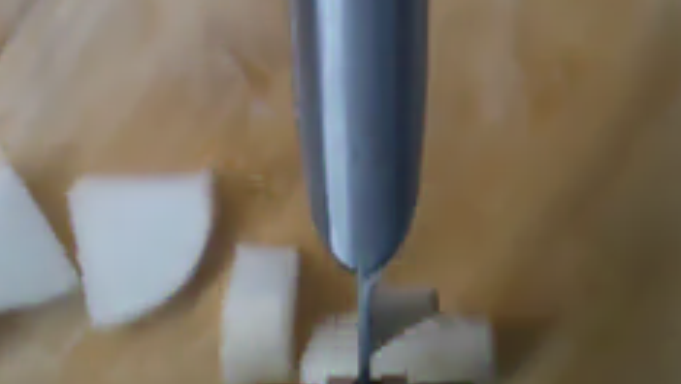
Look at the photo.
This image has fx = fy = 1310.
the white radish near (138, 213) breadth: 32 mm.
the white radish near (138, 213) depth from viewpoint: 320 mm.
